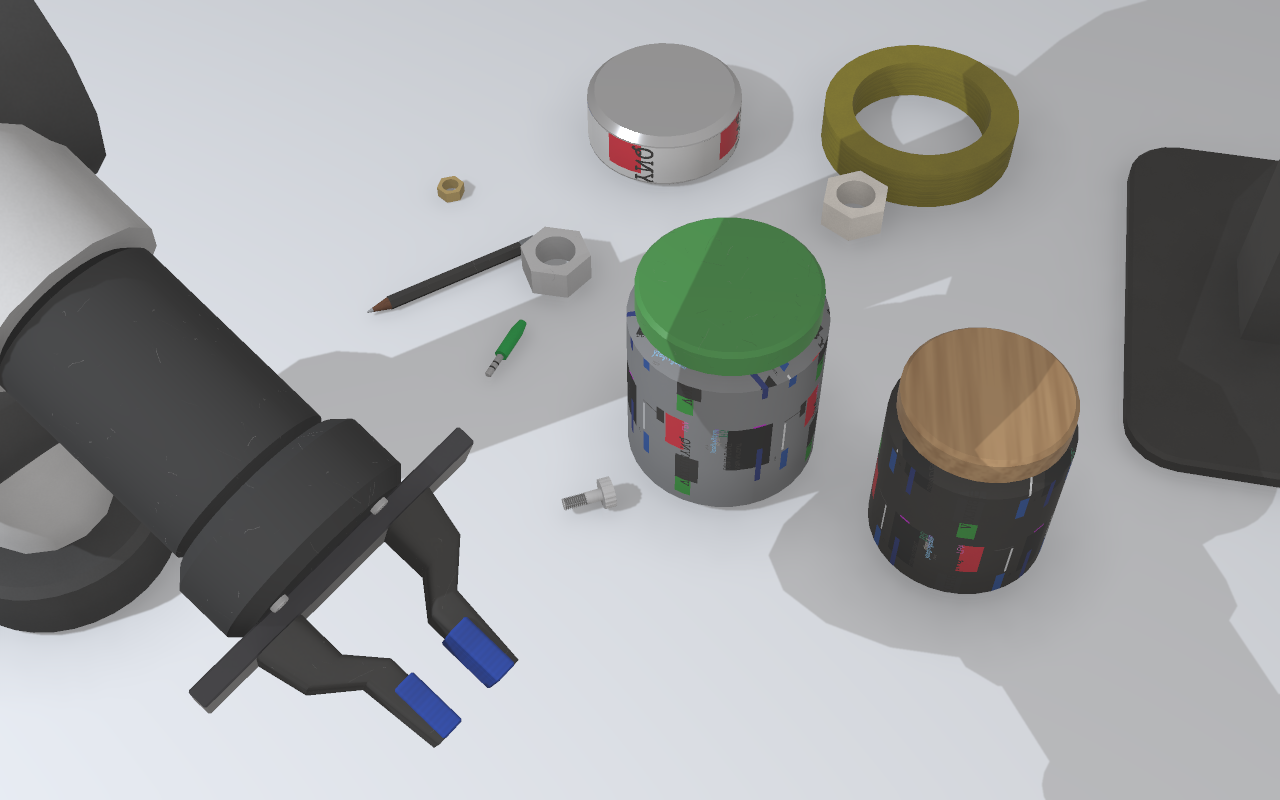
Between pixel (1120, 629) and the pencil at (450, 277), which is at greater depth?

The pencil at (450, 277) is deeper.

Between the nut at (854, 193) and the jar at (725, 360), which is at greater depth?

The nut is deeper.

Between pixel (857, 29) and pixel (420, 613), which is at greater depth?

Pixel (857, 29) is deeper.

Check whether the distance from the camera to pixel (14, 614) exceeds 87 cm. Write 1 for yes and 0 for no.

0

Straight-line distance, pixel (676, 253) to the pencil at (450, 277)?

Approximately 17.4 cm.

